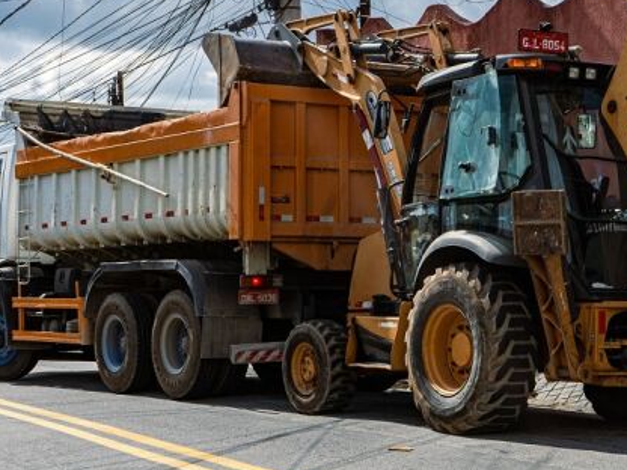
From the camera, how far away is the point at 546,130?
9.80 meters

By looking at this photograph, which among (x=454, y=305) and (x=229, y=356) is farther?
(x=229, y=356)

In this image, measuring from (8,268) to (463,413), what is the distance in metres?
9.08

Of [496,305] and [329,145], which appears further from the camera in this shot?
[329,145]

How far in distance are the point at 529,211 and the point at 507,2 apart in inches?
327

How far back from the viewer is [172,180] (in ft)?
44.2

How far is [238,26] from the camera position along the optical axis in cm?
1973

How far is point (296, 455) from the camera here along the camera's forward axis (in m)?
9.05

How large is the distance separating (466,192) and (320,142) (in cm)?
277

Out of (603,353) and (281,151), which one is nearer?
(603,353)

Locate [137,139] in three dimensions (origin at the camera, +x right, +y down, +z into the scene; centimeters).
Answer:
(-193, -105, 1412)

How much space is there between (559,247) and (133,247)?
262 inches

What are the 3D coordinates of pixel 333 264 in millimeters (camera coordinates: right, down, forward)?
(202, 290, 12709)

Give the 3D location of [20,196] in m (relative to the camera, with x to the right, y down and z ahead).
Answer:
(-3.82, -0.50, 16.74)

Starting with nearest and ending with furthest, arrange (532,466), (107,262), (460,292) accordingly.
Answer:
(532,466) < (460,292) < (107,262)

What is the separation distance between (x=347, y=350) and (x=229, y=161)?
228 centimetres

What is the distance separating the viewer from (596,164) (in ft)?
32.9

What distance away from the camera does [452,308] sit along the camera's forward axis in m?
9.87

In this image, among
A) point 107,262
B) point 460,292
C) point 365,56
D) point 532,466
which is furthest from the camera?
point 107,262

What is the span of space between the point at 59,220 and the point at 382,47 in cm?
541

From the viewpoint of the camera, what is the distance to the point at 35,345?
1649cm

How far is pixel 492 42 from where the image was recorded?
17430mm

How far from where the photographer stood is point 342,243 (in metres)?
12.7
